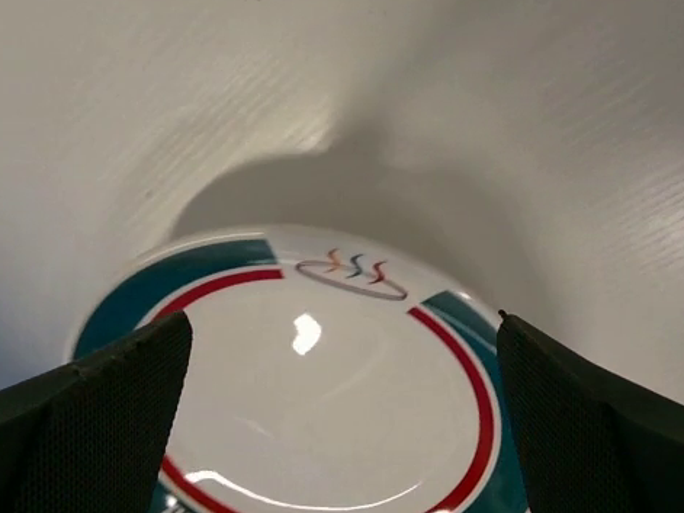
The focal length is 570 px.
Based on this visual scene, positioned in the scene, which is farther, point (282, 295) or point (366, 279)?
point (282, 295)

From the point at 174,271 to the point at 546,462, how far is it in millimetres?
141

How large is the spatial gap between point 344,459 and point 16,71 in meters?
0.221

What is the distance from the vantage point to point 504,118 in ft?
0.657

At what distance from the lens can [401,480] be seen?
27.8 centimetres

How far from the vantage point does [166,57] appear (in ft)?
0.703

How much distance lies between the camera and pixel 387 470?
0.907 feet

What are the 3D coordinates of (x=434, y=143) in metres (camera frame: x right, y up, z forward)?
(0.034, 0.042, 0.209)

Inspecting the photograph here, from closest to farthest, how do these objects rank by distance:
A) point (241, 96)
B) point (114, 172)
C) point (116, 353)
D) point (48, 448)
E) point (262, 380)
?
point (48, 448) → point (116, 353) → point (241, 96) → point (114, 172) → point (262, 380)

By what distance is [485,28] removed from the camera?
190 mm

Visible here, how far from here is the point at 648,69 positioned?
0.186 meters

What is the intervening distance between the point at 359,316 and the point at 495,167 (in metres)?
0.084

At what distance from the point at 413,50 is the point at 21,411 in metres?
0.163

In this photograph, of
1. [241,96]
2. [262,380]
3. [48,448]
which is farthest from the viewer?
[262,380]

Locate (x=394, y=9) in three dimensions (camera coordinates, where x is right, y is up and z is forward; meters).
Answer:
(0.018, 0.084, 0.193)

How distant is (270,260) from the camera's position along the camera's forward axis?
0.206 m

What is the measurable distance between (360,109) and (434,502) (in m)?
0.192

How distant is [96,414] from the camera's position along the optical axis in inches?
4.00

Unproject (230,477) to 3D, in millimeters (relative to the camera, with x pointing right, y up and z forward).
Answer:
(-57, -113, 295)

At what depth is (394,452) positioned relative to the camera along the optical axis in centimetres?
27.1

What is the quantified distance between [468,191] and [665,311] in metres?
0.093

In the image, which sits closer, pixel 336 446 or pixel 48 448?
pixel 48 448

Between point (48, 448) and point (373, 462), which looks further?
point (373, 462)
